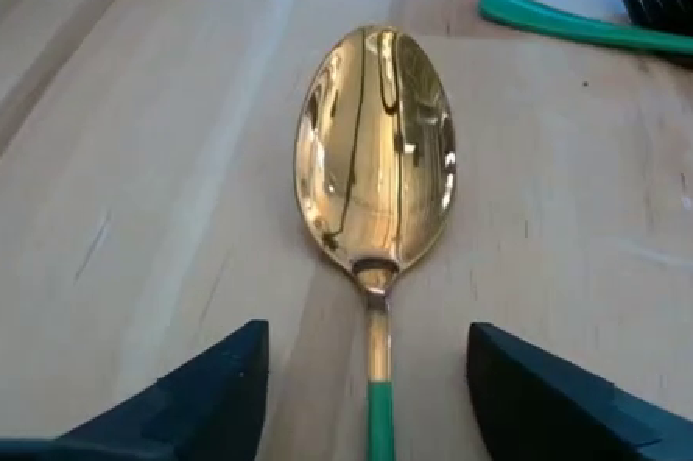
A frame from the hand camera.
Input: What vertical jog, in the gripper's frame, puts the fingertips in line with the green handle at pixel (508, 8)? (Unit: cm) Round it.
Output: 8 cm up
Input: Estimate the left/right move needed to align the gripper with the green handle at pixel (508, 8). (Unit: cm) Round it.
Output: 5 cm right
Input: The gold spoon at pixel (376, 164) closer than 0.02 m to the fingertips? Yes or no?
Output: No
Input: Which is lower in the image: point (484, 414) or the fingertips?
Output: Point (484, 414)
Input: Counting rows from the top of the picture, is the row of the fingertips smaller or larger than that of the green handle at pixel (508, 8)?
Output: Larger
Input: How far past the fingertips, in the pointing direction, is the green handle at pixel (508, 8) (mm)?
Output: Approx. 97 mm
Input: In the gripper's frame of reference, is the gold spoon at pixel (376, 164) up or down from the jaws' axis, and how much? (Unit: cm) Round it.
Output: 4 cm up
